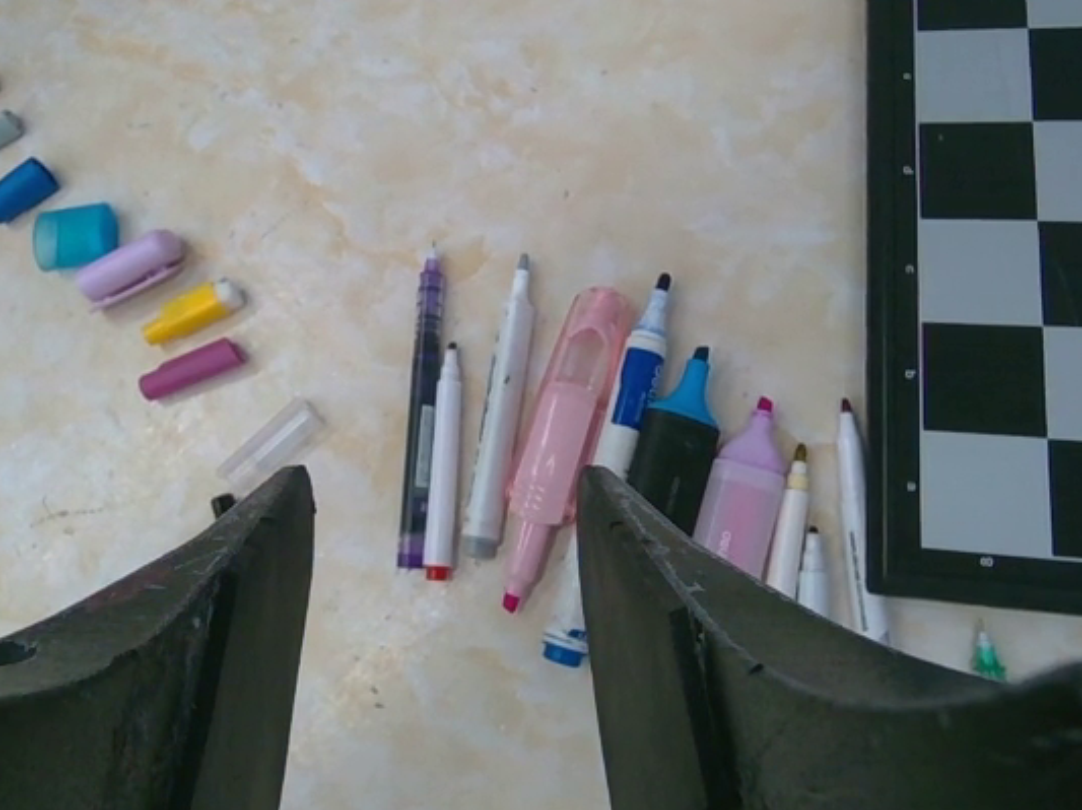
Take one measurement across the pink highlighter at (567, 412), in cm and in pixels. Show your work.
Actual size ≈ 11.7 cm
Opposite edges: (509, 609), (605, 288)
Size in the image = sqrt((605 - 509)^2 + (609 - 288)^2) = 335 px
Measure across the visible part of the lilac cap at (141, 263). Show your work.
Actual size ≈ 4.5 cm
Opposite edges: (81, 294), (183, 243)
Size in the image = sqrt((183 - 81)^2 + (294 - 243)^2) = 114 px
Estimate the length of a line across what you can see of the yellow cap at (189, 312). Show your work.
Actual size ≈ 4.3 cm
Opposite edges: (144, 335), (238, 288)
Size in the image = sqrt((238 - 144)^2 + (335 - 288)^2) = 105 px
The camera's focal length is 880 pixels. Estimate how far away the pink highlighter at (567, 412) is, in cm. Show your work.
Distance = focal length * actual size / size in the image = 880 * 11.7 / 335 = 30.7 cm
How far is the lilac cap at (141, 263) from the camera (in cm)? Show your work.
Distance = focal length * actual size / size in the image = 880 * 4.5 / 114 = 34.7 cm
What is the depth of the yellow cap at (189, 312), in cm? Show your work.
Distance = focal length * actual size / size in the image = 880 * 4.3 / 105 = 36.0 cm
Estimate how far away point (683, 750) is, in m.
0.08
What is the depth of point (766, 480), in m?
0.29
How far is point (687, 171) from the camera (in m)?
0.33
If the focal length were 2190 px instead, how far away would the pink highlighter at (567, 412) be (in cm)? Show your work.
Distance = focal length * actual size / size in the image = 2190 * 11.7 / 335 = 76.5 cm
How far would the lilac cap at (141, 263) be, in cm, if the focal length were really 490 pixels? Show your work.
Distance = focal length * actual size / size in the image = 490 * 4.5 / 114 = 19.3 cm
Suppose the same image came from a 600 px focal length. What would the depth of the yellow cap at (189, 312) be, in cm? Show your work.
Distance = focal length * actual size / size in the image = 600 * 4.3 / 105 = 24.6 cm
